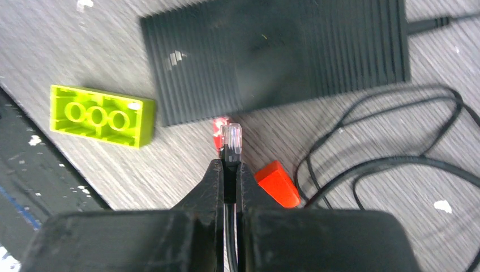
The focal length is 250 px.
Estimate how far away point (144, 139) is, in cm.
16.7
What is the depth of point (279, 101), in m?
0.136
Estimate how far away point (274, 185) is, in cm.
15.7
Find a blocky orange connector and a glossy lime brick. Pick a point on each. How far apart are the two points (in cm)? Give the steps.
Blocky orange connector: pixel (272, 178), depth ≈ 15.7 cm
Glossy lime brick: pixel (105, 116), depth ≈ 16.1 cm
Offset in the image plane ≈ 11.7 cm
Depth offset = 16.1 − 15.7 = 0.4 cm
Distance = √(offset in the image plane² + depth offset²) = √(11.7² + 0.4²) = 11.7 cm
